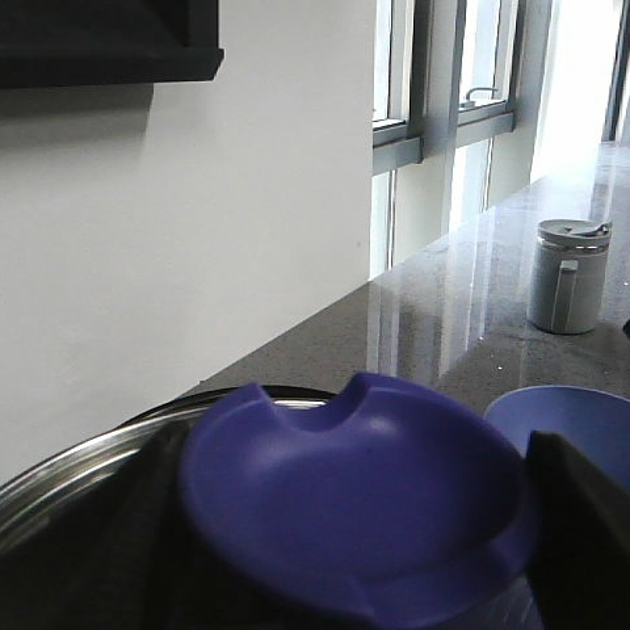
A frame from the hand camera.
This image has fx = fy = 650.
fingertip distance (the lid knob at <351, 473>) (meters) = 0.011
